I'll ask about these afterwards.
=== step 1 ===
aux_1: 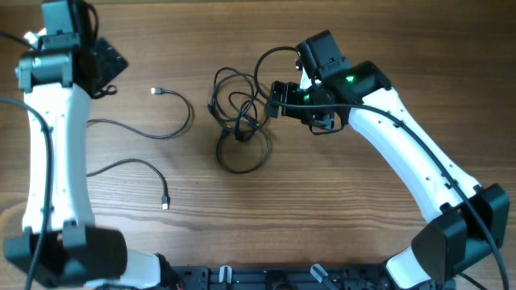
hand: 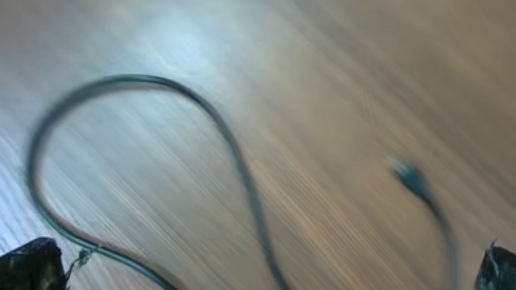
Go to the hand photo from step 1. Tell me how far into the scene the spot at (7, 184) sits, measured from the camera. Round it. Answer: From where the picture was taken, the spot at (7, 184) is about 35 cm away.
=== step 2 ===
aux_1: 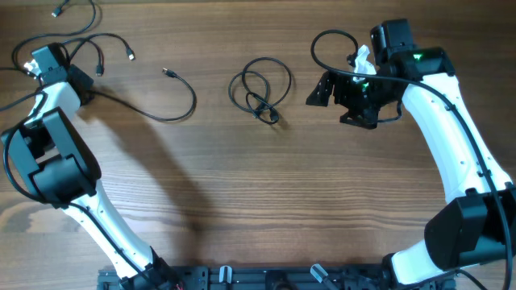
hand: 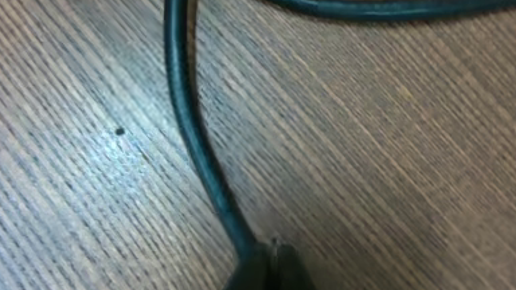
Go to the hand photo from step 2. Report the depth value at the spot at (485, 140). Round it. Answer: In camera coordinates, the spot at (485, 140) has a depth of 12 cm.
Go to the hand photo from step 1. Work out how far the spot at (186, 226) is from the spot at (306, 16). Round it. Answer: Measured in 3D, the distance from the spot at (186, 226) to the spot at (306, 16) is 19 cm.
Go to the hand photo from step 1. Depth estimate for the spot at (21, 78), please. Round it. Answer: The photo places the spot at (21, 78) at a depth of 35 cm.
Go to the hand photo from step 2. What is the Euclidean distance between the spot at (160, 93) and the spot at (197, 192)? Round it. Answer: distance from the spot at (160, 93) to the spot at (197, 192) is roughly 3 cm
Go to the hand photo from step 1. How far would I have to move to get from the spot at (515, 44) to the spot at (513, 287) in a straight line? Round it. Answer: The direct distance between the spot at (515, 44) and the spot at (513, 287) works out to 34 cm.
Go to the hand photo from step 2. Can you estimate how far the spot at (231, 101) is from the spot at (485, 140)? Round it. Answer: As the crow flies, the spot at (485, 140) to the spot at (231, 101) is 7 cm.
